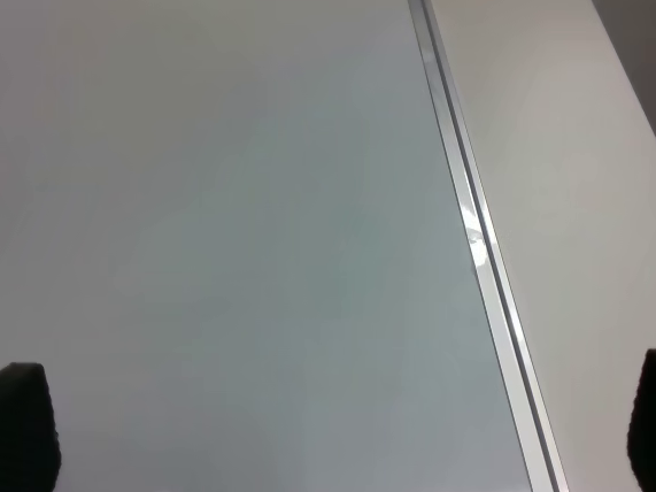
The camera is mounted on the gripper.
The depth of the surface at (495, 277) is 41 centimeters.
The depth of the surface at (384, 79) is 51 centimeters.
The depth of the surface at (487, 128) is 48 centimeters.
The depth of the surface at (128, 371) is 38 centimeters.
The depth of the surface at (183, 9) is 55 centimeters.
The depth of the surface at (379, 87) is 50 centimeters.
